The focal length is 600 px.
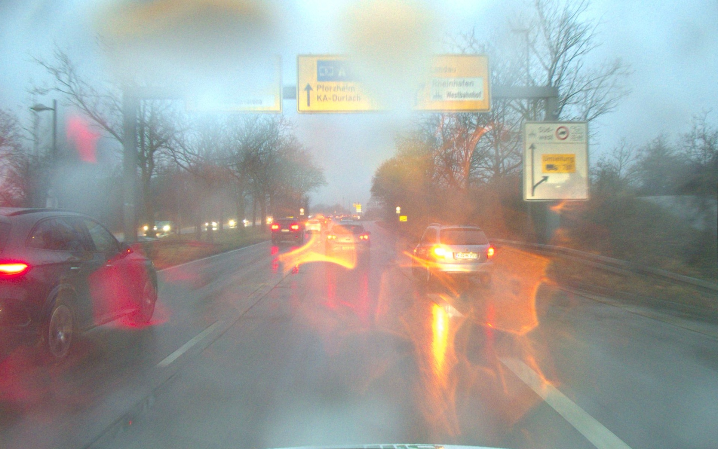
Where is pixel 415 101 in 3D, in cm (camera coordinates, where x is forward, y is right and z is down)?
(2142, 180, -404)

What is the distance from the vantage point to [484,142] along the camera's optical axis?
71.6 feet

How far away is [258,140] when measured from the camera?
2137cm

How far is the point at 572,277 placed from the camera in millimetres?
15651

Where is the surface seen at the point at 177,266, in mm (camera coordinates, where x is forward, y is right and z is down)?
(20932, -6513, 1516)

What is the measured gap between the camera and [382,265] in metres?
21.9

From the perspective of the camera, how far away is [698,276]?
12.0 meters

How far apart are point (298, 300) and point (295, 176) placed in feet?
13.7

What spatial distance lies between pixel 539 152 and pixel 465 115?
9.66 feet

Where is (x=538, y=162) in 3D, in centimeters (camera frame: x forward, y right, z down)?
(2176, 625, -199)

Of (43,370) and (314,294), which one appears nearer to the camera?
(43,370)

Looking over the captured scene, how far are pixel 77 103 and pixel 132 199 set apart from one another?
10999 millimetres

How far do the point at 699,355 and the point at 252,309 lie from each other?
16.1m

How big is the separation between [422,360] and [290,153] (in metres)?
8.40

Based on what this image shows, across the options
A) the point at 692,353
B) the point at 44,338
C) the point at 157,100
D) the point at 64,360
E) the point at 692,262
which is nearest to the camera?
the point at 44,338

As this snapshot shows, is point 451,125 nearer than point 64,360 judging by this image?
No

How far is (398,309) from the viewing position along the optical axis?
70.5ft

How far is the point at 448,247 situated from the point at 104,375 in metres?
9.45

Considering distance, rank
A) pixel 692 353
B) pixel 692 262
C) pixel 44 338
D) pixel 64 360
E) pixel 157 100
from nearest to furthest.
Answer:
1. pixel 44 338
2. pixel 64 360
3. pixel 692 353
4. pixel 692 262
5. pixel 157 100

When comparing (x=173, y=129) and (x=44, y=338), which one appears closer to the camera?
(x=44, y=338)

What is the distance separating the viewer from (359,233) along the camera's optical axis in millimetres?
21875

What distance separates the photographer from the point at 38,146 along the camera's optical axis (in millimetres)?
20200

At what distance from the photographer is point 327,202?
70.9 ft
